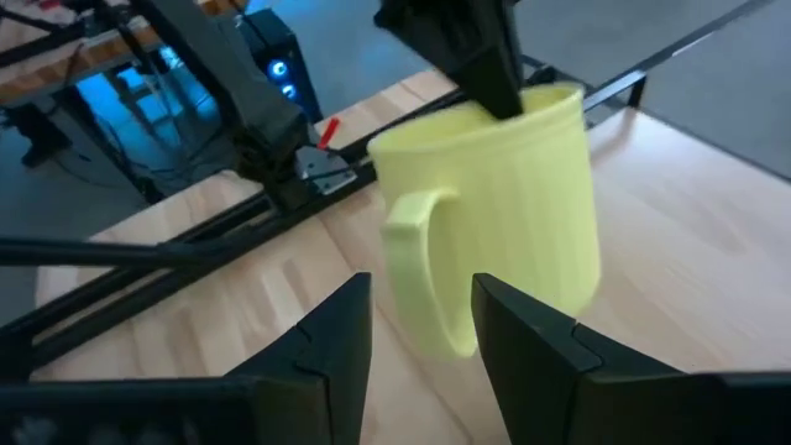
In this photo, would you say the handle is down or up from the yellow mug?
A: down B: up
A
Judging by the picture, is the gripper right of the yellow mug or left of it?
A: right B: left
B
